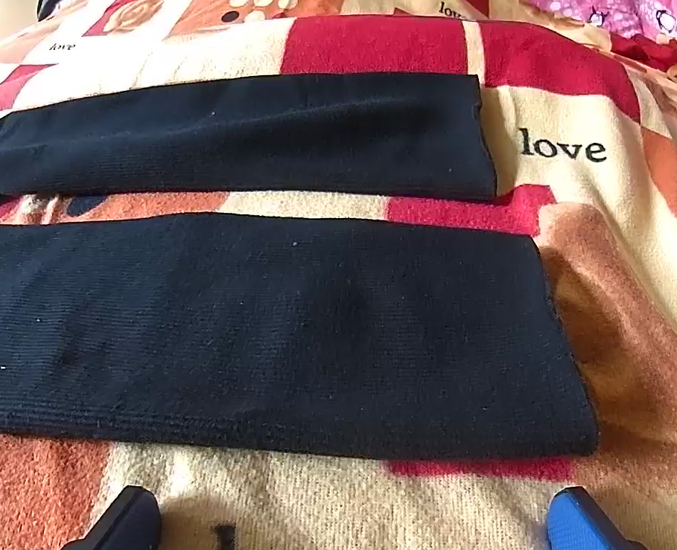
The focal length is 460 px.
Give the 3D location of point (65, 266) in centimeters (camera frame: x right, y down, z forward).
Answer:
(-11.5, -0.9, 17.2)

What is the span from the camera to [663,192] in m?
0.225

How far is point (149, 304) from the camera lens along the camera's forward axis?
0.149 m

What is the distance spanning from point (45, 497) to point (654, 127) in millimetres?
397

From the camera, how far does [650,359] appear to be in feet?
0.441

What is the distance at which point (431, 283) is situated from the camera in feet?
0.493

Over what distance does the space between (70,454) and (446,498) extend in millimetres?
111

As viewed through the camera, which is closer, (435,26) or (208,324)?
(208,324)

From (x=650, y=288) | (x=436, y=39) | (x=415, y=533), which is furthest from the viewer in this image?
(x=436, y=39)

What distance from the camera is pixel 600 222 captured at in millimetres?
183

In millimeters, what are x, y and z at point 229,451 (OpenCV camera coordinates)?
(-30, 47, 116)

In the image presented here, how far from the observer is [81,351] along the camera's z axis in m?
0.133

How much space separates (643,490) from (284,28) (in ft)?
1.175

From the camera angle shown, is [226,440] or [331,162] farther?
[331,162]

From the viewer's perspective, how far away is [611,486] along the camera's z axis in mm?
102

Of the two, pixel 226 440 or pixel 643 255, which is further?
pixel 643 255

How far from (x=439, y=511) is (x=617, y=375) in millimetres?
81

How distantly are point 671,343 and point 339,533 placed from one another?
5.11 inches

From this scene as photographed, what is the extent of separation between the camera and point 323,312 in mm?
141

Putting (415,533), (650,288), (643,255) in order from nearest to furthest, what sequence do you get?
1. (415,533)
2. (650,288)
3. (643,255)

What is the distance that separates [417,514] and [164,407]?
0.241 feet

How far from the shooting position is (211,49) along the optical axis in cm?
31.4

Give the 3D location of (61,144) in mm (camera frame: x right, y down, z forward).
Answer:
(-172, -91, 245)
